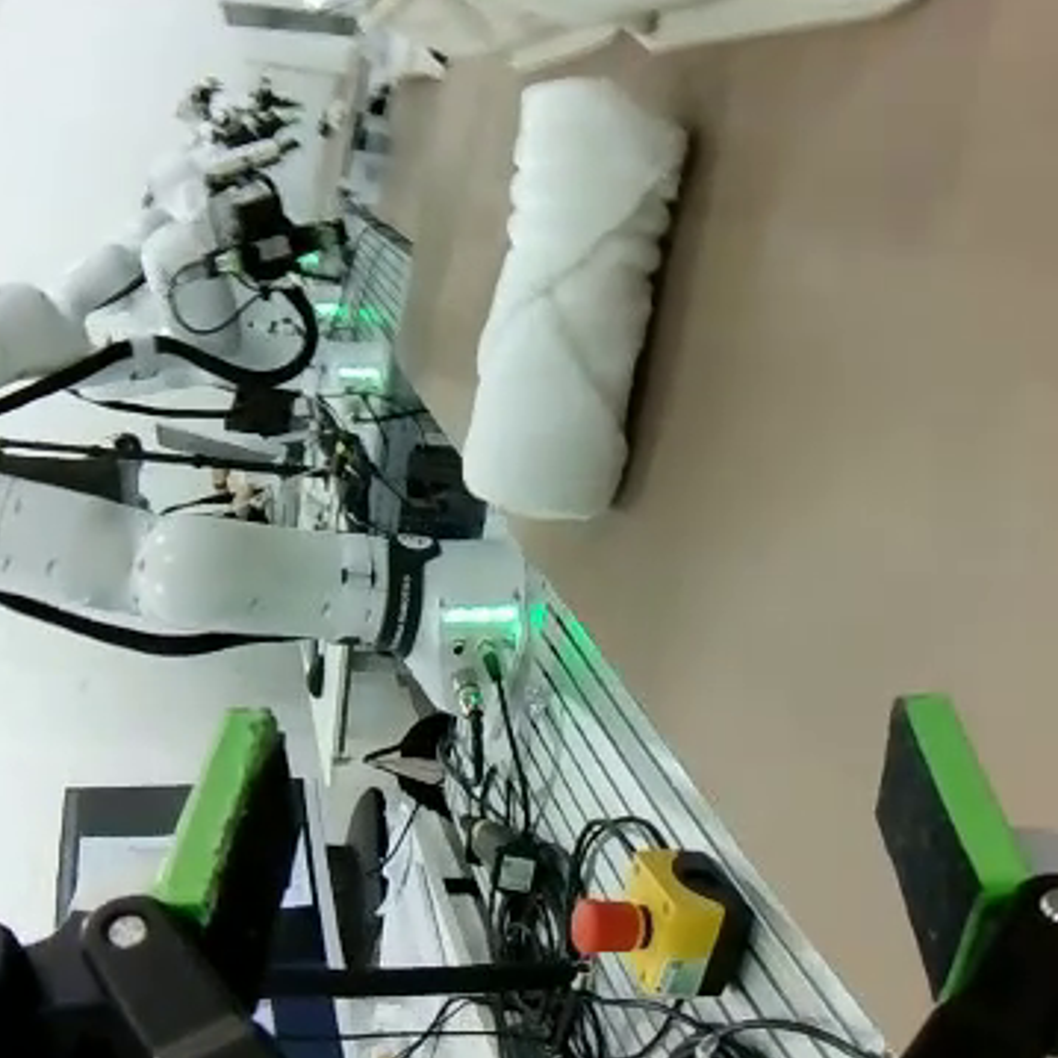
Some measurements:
What's your best estimate of how long the white towel is in inches? 8.3
For a two-finger grasp, how wide is the white towel in inches? 2.9
How much distance separates the camera from the white towel in inches? 18.8
